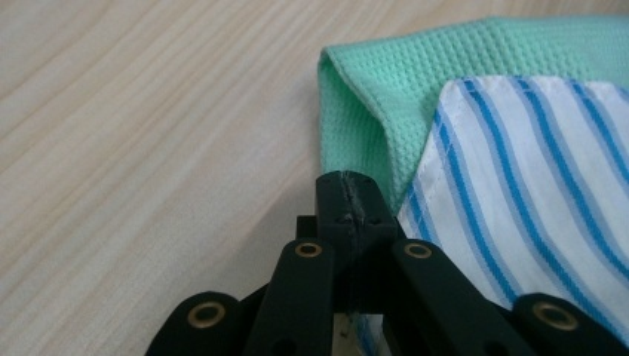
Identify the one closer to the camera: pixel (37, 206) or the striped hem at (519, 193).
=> The striped hem at (519, 193) is closest.
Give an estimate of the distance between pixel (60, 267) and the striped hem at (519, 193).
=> approx 14.6 centimetres
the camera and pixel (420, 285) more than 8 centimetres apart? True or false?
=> false
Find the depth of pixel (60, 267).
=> The depth is 10.7 centimetres.
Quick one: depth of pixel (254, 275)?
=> Somewhere near 10.9 centimetres.
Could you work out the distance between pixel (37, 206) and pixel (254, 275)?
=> I'd say 8.0 centimetres.
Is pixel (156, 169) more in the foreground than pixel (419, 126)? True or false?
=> false
